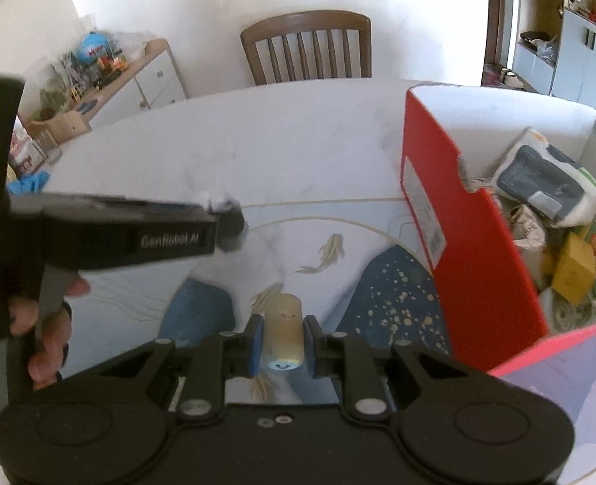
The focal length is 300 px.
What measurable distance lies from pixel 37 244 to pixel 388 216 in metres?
0.27

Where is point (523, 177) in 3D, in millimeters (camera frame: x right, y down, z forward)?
(218, -64, 220)

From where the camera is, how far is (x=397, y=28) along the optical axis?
868 millimetres

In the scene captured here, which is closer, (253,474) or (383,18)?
(253,474)

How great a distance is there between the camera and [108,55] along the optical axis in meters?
0.77

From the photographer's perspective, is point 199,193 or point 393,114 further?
point 393,114

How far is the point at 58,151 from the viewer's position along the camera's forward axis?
519 mm

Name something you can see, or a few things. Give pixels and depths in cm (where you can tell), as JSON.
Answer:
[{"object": "yellow box", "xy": [574, 267]}, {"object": "blue patterned mat", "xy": [395, 299], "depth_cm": 22.2}, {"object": "packet", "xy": [546, 183]}, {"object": "sideboard", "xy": [131, 84], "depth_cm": 73.5}]

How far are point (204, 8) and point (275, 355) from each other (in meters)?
1.21

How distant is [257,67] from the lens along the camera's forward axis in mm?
938

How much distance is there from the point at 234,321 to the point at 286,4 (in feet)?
3.61

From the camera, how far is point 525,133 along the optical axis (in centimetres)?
22.9

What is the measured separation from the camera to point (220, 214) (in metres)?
0.19

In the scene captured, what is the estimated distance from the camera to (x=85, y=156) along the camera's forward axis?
1.569ft

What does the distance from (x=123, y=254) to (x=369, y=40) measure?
3.501 feet

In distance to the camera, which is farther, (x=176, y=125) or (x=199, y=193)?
(x=176, y=125)

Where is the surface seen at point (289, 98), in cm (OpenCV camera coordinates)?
(-1.1, -23.3, 43.9)

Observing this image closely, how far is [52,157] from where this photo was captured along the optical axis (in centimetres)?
51.1
